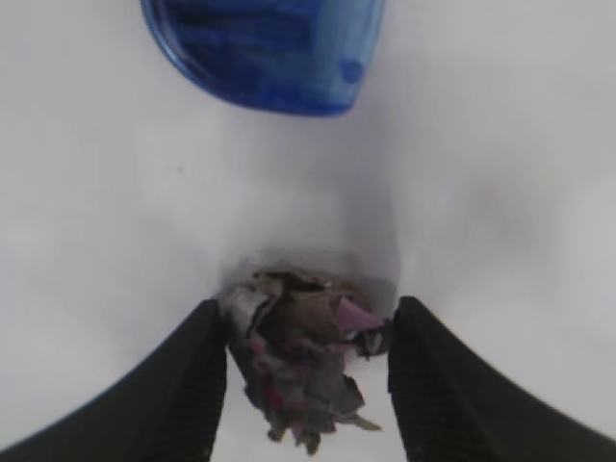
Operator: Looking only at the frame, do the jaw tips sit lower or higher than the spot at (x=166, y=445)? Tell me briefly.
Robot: In the frame, the jaw tips appear higher than the spot at (x=166, y=445).
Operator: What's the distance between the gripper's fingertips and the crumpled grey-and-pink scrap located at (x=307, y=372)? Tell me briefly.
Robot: Measured from the fingertips, the crumpled grey-and-pink scrap located at (x=307, y=372) is 0.021 metres away.
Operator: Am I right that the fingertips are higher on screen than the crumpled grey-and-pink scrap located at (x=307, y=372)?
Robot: Yes.
